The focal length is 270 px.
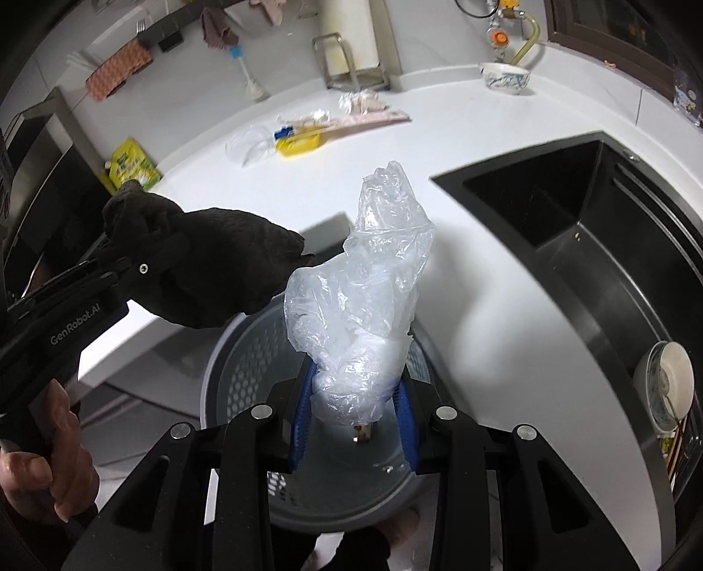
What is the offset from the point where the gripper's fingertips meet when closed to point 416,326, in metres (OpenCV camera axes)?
(0.041, -0.019, 0.048)

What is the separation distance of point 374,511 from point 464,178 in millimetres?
322

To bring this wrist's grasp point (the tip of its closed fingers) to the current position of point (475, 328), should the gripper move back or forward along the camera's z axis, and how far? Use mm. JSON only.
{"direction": "forward", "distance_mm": 34}

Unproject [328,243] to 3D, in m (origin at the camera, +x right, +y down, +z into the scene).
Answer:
(-0.026, -0.059, 0.279)

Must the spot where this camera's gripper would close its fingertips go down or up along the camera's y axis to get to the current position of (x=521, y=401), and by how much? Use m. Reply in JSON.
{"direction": "down", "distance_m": 0.024}

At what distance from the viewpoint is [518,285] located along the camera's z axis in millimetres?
170

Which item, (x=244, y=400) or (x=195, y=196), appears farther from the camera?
(x=195, y=196)

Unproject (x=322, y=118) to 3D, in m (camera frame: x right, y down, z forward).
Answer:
(-0.051, -0.301, 0.372)

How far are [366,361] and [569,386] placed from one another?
138mm

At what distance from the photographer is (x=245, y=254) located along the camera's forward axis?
17.0cm

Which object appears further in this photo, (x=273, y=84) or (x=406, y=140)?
(x=273, y=84)

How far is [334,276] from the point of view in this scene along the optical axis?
0.357 ft

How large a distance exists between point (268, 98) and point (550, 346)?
800mm

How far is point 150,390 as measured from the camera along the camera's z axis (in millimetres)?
371

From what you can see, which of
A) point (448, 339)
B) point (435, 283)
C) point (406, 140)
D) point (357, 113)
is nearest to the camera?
point (448, 339)

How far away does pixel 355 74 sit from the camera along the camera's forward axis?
418 millimetres

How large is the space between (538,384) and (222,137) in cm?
81.1

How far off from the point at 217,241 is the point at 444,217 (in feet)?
0.596

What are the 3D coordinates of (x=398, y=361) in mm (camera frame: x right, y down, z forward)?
(17, 23, 99)

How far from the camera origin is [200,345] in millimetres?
334

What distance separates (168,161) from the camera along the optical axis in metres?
0.555

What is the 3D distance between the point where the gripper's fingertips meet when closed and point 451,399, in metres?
0.069

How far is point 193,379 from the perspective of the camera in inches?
15.44

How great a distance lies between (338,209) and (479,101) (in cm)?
38.8

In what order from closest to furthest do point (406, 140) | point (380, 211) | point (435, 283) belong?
1. point (380, 211)
2. point (435, 283)
3. point (406, 140)

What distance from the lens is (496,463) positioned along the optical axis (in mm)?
61

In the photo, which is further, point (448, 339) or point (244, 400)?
point (244, 400)
